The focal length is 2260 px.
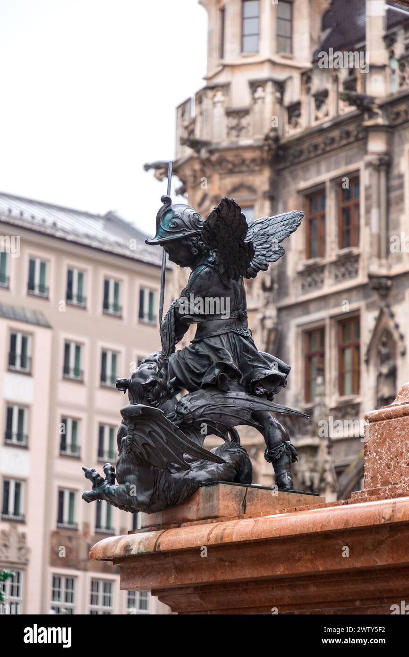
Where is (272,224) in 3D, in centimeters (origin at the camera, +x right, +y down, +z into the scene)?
(48, -74, 1600)

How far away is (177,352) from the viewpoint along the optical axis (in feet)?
48.6

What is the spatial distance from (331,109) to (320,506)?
3809cm

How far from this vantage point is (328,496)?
44234 mm

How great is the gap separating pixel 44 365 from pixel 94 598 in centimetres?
793

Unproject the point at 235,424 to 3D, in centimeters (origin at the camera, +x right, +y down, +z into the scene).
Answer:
(20, 61, 1424)

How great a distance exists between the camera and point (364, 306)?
4737cm

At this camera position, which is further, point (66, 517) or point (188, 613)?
point (66, 517)

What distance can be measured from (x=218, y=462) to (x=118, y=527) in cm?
6238

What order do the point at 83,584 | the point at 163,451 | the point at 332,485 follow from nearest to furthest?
the point at 163,451, the point at 332,485, the point at 83,584

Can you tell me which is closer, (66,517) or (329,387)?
(329,387)

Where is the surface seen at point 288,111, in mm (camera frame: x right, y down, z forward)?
(1918, -4953, 51638)

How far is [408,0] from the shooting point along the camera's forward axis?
50.9 ft

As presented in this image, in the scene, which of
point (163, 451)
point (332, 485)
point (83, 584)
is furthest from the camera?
point (83, 584)

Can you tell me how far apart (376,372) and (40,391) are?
1175 inches

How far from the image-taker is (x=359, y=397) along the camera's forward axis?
46781 mm

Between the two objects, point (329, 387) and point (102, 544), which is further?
point (329, 387)

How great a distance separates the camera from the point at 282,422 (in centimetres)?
4871

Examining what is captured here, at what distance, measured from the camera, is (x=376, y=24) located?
48.1 m

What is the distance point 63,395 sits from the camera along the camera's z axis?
76.2m

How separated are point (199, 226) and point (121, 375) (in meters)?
63.3

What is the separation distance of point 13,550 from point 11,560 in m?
0.47

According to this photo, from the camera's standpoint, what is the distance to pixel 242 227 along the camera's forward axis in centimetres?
1487
